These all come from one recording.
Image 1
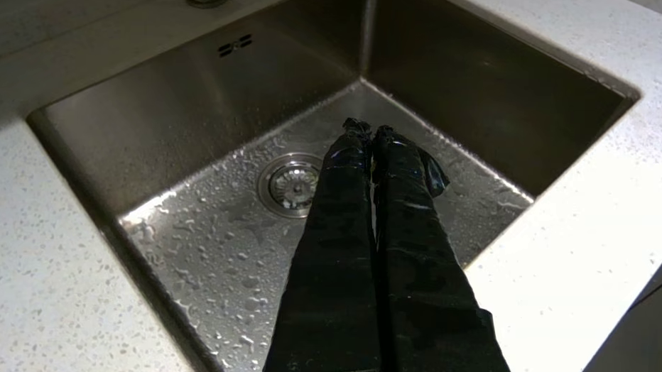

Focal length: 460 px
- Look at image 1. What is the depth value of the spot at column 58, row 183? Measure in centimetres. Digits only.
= 40.0
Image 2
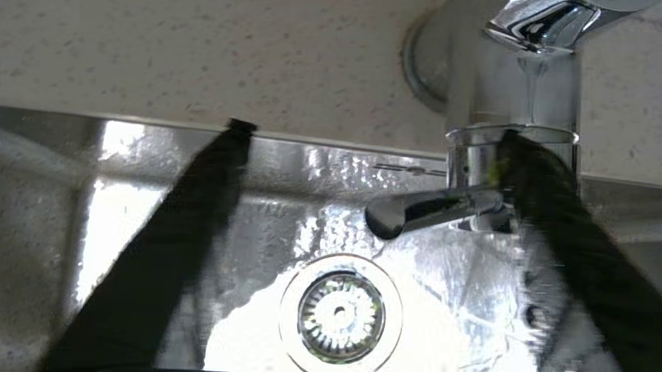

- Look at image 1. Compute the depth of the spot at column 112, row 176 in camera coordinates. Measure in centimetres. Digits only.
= 56.7
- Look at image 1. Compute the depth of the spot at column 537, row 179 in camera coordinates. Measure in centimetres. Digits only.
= 64.1
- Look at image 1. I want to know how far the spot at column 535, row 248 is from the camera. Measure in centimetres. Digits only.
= 36.5
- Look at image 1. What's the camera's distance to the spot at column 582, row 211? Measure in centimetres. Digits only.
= 38.9
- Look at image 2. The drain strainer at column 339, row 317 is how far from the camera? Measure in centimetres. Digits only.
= 42.9
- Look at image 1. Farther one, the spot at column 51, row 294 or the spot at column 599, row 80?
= spot at column 599, row 80
